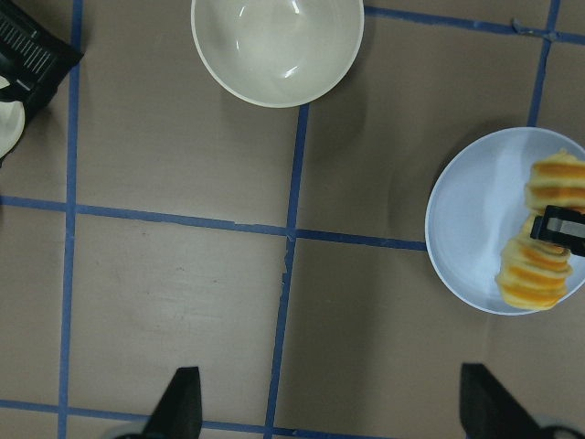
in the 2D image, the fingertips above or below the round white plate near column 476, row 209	below
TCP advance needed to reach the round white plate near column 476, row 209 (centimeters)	31.4
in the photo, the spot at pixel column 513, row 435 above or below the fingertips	below
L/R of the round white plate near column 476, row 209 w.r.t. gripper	right
